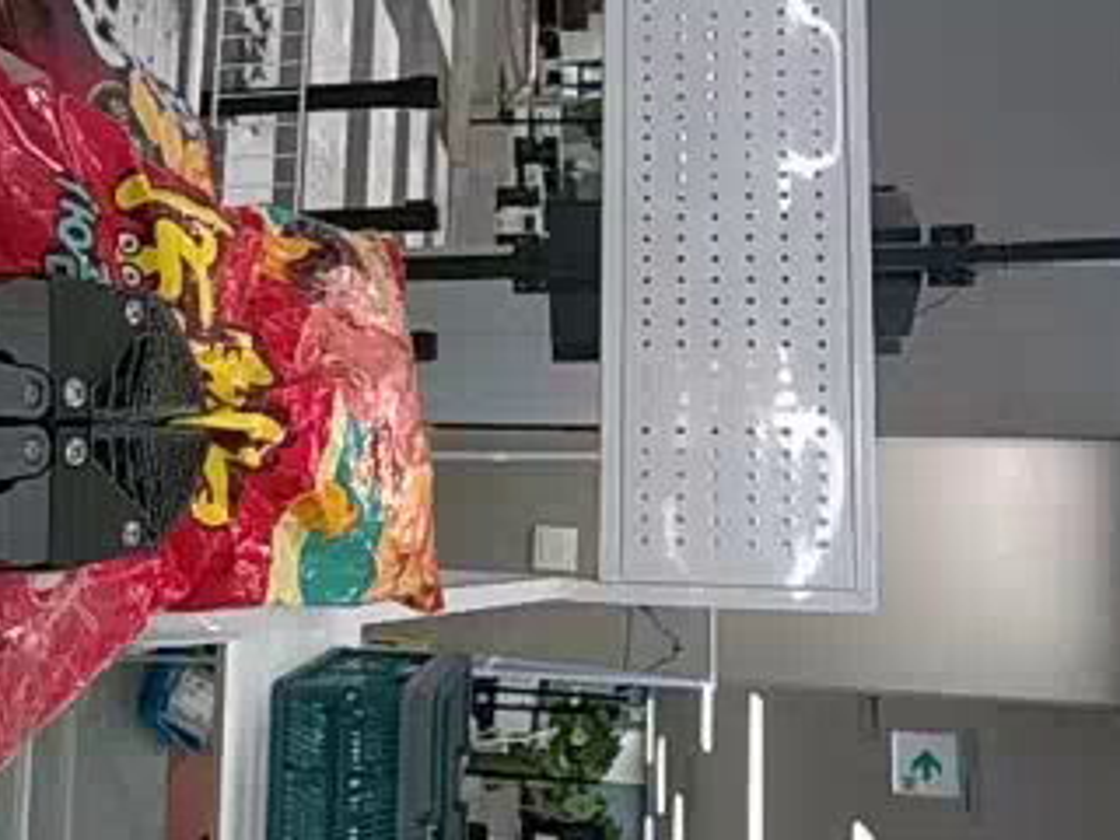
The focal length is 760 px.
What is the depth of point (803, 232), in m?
0.571
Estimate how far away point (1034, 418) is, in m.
2.393
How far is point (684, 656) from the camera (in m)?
2.082
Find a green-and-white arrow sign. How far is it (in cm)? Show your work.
Position in the image: (929, 768)
Edges: (894, 764), (960, 764)
Apparent size = 960 − 894 = 66 px
Actual size ≈ 23.2 cm
Depth = focal length × actual size / apparent size = 760 × 23.2 / 66 = 267.2 cm
